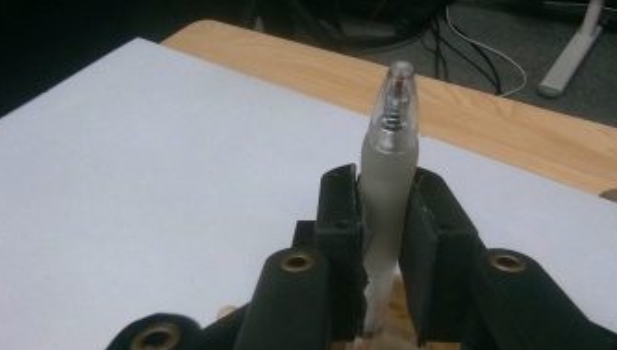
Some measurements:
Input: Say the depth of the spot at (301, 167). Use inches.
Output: Maybe 12.4 in.
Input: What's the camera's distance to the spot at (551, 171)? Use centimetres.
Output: 29.1 cm from the camera.
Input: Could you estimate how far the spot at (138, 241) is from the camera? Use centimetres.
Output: I'd estimate 29.5 cm.
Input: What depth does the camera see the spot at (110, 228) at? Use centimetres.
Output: Its depth is about 30.8 cm.
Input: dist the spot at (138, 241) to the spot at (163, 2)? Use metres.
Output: That's roughly 1.039 m.
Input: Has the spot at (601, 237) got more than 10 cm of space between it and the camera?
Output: yes
